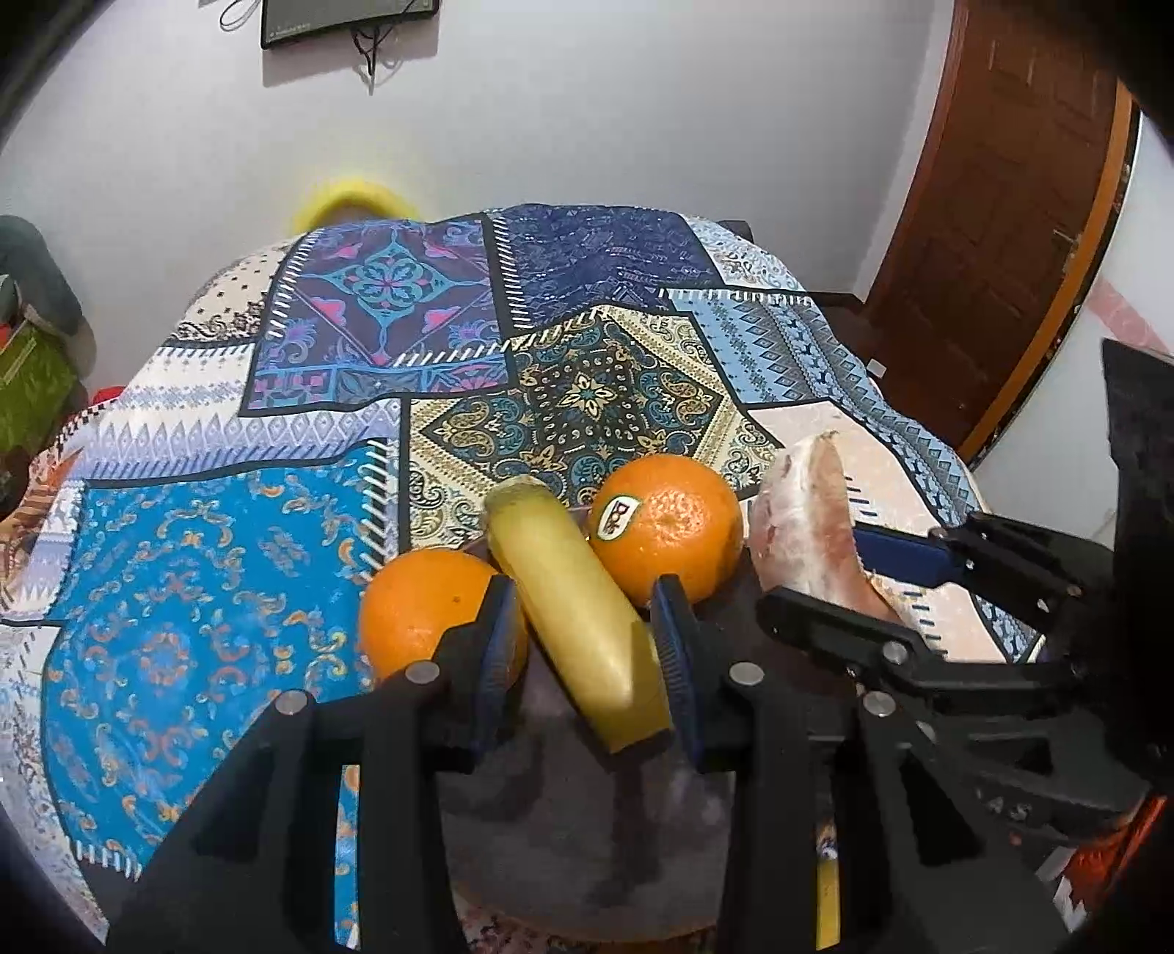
How wide is the stickered orange, so I know how far to open the claw in cm? Return JSON.
Answer:
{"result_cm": 6.1}
Determine the distance from the dark plate at (587, 821) to the patchwork cloth at (221, 573). (Unit: cm) Return JSON.
Answer:
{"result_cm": 20.9}
What's the depth to the dark plate in cm? Return JSON.
Answer:
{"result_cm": 13.0}
How far is the patchwork cloth from me, looking through this camera in cm? Return JSON.
Answer:
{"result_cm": 17.2}
